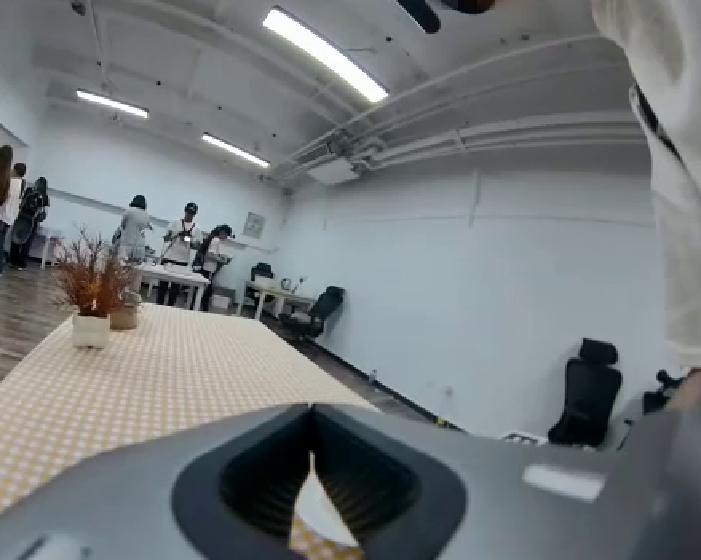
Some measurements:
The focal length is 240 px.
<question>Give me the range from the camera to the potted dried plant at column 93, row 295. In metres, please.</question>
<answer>0.34 meters</answer>
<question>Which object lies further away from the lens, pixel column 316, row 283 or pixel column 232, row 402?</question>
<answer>pixel column 316, row 283</answer>
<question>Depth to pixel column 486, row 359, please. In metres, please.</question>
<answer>2.10 meters</answer>
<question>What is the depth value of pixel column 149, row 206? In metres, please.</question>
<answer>3.48 meters</answer>
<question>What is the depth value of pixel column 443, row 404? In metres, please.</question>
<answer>2.24 meters</answer>
